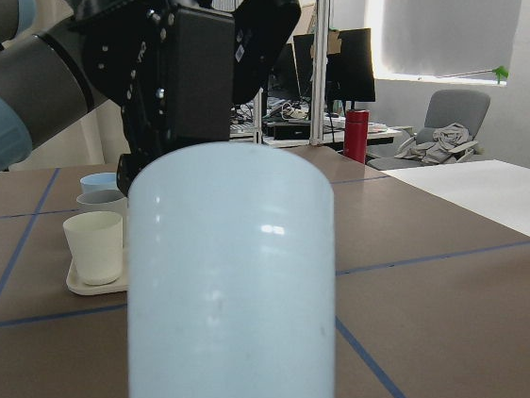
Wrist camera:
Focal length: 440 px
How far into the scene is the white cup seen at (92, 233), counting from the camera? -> 54.8 centimeters.
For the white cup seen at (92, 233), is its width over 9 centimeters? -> No.
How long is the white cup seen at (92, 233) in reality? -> 10.1 centimeters.
